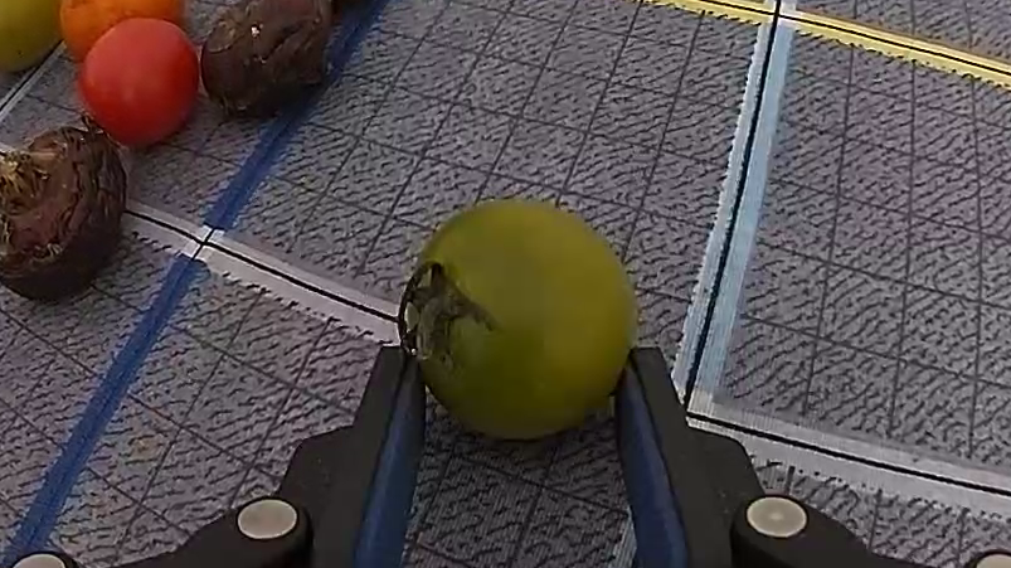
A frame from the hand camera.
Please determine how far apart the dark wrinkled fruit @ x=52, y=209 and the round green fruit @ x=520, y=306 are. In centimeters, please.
The distance is about 10.4 centimeters.

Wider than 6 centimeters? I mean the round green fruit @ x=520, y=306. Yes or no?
No.

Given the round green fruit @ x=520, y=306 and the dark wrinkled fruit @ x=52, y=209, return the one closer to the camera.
It's the round green fruit.

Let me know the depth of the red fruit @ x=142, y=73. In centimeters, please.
It's roughly 16.2 centimeters from the lens.

